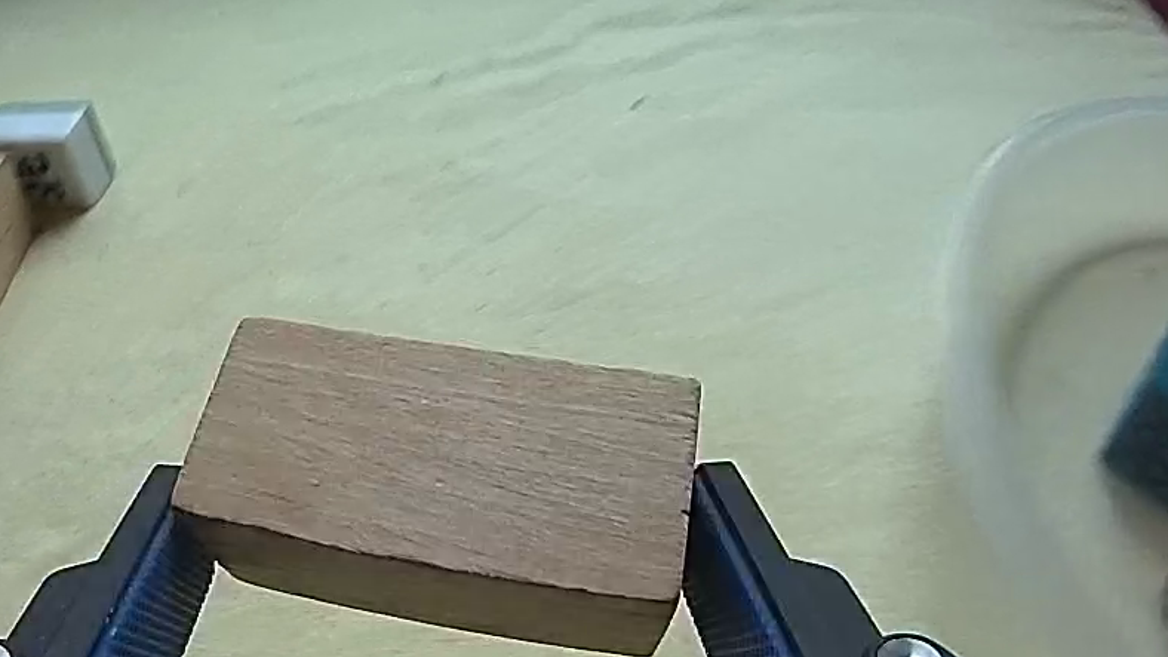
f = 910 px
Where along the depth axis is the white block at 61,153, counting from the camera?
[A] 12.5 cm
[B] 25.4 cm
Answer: B
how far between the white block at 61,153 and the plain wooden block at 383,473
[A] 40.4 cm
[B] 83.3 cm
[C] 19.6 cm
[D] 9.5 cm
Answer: C
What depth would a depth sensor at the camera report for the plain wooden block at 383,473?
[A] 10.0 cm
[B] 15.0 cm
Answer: A
